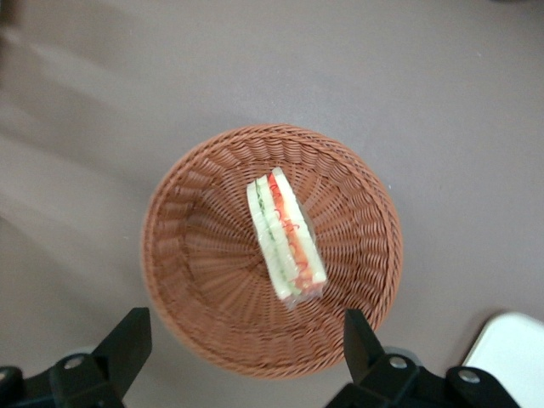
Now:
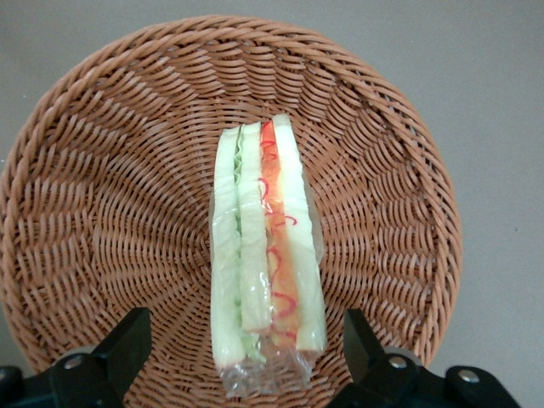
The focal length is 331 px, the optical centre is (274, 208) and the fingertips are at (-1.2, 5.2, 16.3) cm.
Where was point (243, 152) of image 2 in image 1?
[262, 196]
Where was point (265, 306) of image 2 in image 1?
[294, 268]
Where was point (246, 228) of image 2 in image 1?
[275, 236]
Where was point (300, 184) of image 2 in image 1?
[297, 206]
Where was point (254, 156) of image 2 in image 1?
[269, 197]
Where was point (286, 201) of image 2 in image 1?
[291, 217]
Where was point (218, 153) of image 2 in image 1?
[248, 200]
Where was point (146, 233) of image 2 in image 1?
[219, 255]
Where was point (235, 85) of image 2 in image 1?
[246, 158]
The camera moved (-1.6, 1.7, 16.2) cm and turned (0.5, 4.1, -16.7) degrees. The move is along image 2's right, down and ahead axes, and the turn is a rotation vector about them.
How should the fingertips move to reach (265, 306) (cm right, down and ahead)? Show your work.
Match in image 1: (294, 268)
Lens distortion: small
Corrected for the turn = (294, 268) rotated by (-0.5, -4.1, 16.7) degrees = (252, 271)
Parallax in y = 271 - 306 = -35 px
Pixels from centre = 271 - 208 = 63 px
Depth = (focal length * move down - pixels from centre * move ahead) / parallax = (331 * 1.7 - 63 * 16.2) / (-35) = (562.7 - 1020.6) / (-35) = -457.9 / (-35) = 13.1 cm
Right of the camera = (x - centre x) * depth / focal length = (265 - 274) * 13.1 / 331 = -0.4 cm
Down from the camera = (y - centre y) * depth / focal length = (306 - 208) * 13.1 / 331 = 3.9 cm
From the fingertips = (right, down, depth) - fingertips = (-0.4, 3.9, 13.1) - (-1.2, 5.2, 16.3) = (0.8, -1.3, -3.2) cm
Between the fingers? no
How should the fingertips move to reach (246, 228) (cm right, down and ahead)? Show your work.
Match in image 1: (275, 236)
Lens distortion: small
Corrected for the turn = (275, 236) rotated by (-0.5, -4.1, 16.7) degrees = (243, 235)
Parallax in y = 235 - 228 = 7 px, too small to triangulate
Depth by eye: about 15.3 cm
Right of the camera = (x - centre x) * depth / focal length = (246 - 274) * 15.3 / 331 = -1.3 cm
Down from the camera = (y - centre y) * depth / focal length = (228 - 208) * 15.3 / 331 = 0.9 cm
From the fingertips = (right, down, depth) - fingertips = (-1.3, 0.9, 15.3) - (-1.2, 5.2, 16.3) = (-0.1, -4.3, -1.0) cm
Between the fingers? no
